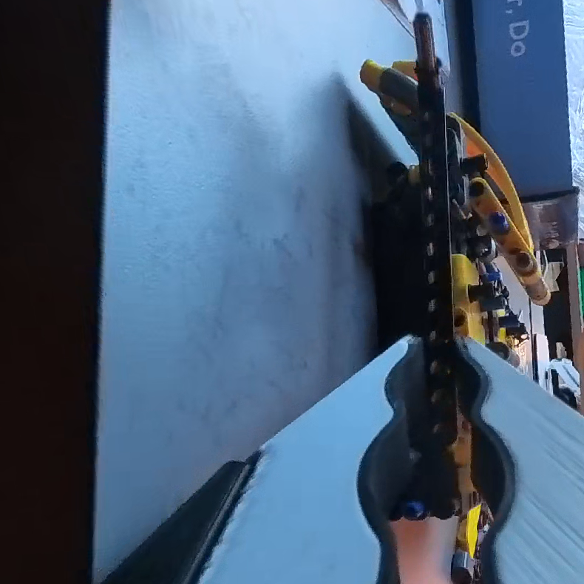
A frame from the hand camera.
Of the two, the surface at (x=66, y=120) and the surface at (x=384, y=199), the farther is the surface at (x=384, y=199).
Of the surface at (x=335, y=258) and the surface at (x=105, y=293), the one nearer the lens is the surface at (x=105, y=293).
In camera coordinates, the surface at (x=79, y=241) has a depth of 101 mm.
